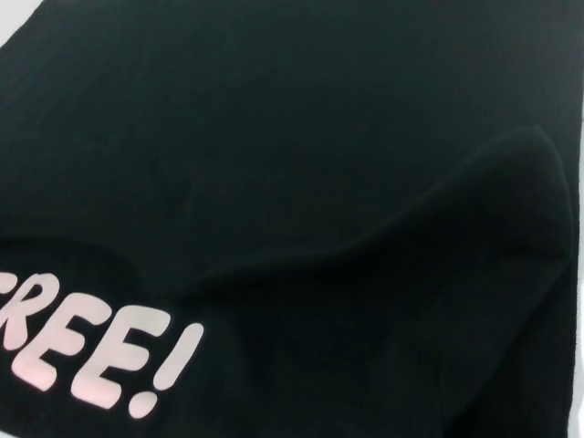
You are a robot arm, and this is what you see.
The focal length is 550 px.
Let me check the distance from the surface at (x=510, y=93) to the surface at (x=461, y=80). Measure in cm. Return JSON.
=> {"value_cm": 3.2}
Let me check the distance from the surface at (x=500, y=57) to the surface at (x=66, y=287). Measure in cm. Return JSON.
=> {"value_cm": 29.2}
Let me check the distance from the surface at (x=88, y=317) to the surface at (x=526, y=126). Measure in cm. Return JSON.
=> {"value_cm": 25.6}
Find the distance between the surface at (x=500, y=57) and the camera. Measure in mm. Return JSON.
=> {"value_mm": 347}
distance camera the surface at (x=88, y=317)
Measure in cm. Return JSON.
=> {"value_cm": 29.1}
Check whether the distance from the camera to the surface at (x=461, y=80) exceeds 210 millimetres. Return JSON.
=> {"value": true}
